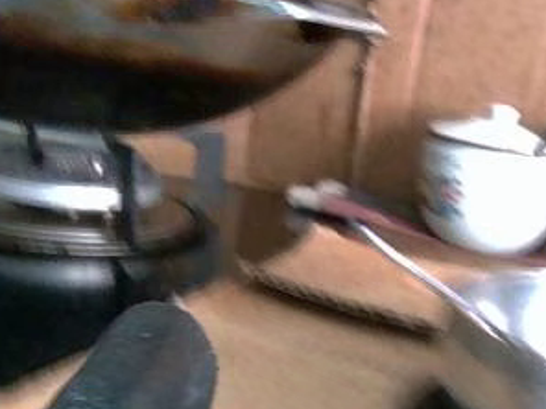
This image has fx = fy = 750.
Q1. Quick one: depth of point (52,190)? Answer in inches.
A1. about 18.3 inches

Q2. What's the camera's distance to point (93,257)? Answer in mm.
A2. about 444 millimetres

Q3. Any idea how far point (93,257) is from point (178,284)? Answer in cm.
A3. about 6.5 centimetres

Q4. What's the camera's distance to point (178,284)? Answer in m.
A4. about 0.408 metres

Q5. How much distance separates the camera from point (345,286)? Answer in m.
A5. about 0.405 metres

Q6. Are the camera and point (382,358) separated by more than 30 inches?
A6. no

